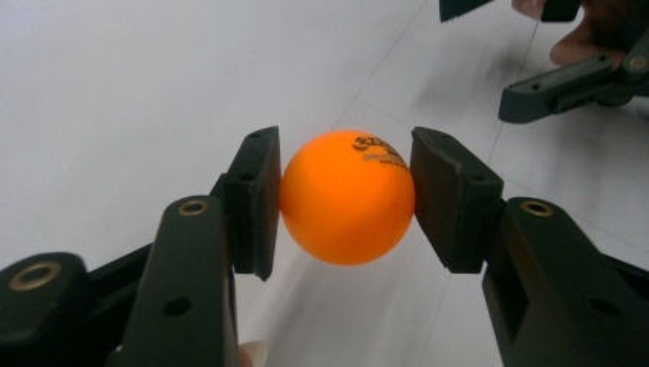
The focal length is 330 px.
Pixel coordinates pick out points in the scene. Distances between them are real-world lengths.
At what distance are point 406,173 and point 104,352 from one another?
75 mm

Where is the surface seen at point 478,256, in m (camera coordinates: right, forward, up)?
(0.039, 0.084, -0.018)

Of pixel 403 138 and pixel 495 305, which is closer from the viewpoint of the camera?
pixel 495 305

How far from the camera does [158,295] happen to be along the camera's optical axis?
52 mm

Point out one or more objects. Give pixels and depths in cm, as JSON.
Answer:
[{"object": "ball", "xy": [348, 198], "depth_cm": 7.8}]

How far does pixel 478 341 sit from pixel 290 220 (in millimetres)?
118

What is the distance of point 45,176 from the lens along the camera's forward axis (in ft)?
0.512

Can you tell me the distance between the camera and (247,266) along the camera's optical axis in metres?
0.085

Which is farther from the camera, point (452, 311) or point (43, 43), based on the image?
point (43, 43)

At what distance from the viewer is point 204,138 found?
0.181 m

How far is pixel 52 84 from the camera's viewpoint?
0.599 ft

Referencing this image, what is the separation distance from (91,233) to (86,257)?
0.037 feet

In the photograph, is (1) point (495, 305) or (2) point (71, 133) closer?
(1) point (495, 305)

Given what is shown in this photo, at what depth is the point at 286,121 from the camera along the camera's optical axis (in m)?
0.197

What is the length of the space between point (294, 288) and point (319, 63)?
0.496ft

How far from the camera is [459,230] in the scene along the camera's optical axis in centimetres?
8.0

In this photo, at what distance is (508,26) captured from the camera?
0.291 m

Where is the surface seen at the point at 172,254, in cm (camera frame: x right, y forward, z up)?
(-2.8, 6.1, -1.3)
